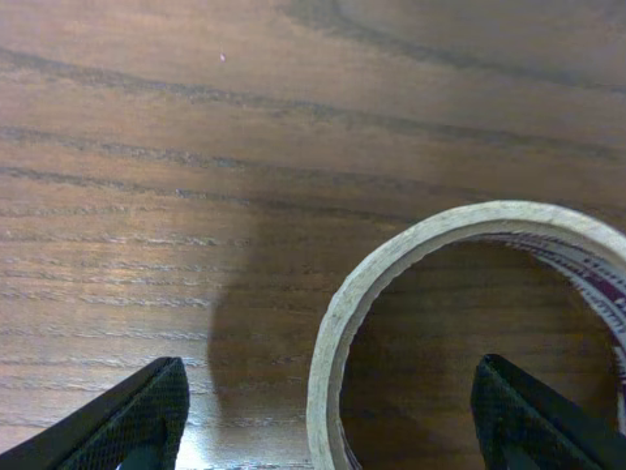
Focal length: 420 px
Quick one: depth of the spot at pixel (x=330, y=46)? Report lengths in millimeters. Answer: 124
How distant is the spot at pixel (x=356, y=116) from the spot at pixel (x=240, y=139)? Report lengths in millimeters. Answer: 34
Find the distance between the spot at pixel (x=133, y=368) and the camera. Report lengths in millimeters. Answer: 115
What depth would a depth sensor at the camera report for the spot at pixel (x=356, y=116)? Report lengths in millimeters. Answer: 121
Quick one: depth of the spot at pixel (x=343, y=277)? Report lengths in millimeters. Answer: 116
What's the distance from my viewpoint to the spot at pixel (x=240, y=139)? Report lengths in millimeters. Answer: 121
Need depth of the spot at pixel (x=417, y=226) from the camera. Report lengths in millimeters. Answer: 93
What's the camera depth reading for the spot at pixel (x=434, y=203)? Report lengths in millimeters. Answer: 117
